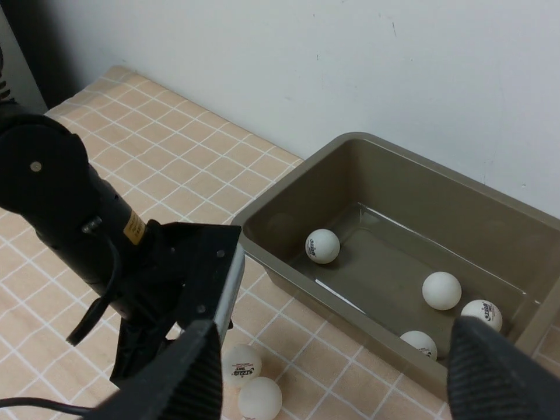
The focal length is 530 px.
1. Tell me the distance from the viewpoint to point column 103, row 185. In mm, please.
350
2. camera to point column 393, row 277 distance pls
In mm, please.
591
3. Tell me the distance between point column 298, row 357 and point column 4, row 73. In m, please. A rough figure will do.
0.79
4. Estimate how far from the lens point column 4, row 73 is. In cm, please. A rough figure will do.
100
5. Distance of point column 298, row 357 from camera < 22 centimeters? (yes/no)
No.
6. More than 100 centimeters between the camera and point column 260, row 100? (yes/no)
No.
